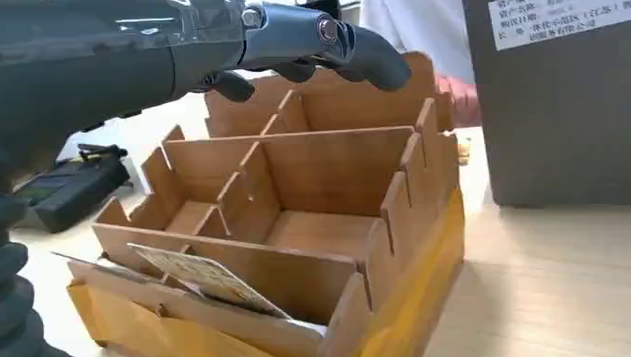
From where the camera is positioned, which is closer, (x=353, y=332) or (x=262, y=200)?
(x=353, y=332)

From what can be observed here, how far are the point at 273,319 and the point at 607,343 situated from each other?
157mm

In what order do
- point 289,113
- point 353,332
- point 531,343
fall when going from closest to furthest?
point 353,332
point 531,343
point 289,113

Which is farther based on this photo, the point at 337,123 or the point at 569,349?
the point at 337,123

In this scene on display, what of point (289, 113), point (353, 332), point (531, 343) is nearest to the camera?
point (353, 332)

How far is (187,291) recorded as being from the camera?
0.633 feet

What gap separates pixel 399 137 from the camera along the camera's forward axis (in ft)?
0.66

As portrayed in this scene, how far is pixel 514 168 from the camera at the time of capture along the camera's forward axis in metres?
0.28

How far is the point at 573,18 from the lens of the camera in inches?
8.50

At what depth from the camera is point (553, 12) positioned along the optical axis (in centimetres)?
21.7

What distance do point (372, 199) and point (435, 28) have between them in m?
0.70

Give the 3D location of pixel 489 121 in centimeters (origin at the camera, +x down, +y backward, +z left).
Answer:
(-3.8, -26.9, -11.5)

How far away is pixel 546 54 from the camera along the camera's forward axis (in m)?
0.23

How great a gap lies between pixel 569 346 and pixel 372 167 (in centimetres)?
12.6

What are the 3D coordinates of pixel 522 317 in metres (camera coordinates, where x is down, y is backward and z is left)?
(0.073, -0.213, -0.109)

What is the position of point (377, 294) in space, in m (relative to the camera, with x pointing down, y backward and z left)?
(0.046, -0.160, -0.024)

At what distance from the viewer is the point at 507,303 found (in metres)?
0.23

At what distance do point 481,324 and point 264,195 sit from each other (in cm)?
14.3

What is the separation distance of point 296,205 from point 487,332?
0.13 meters

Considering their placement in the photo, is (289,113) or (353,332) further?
(289,113)

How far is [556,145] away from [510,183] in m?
0.04

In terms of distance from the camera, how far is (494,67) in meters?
0.25

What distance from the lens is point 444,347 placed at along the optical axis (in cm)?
20.7
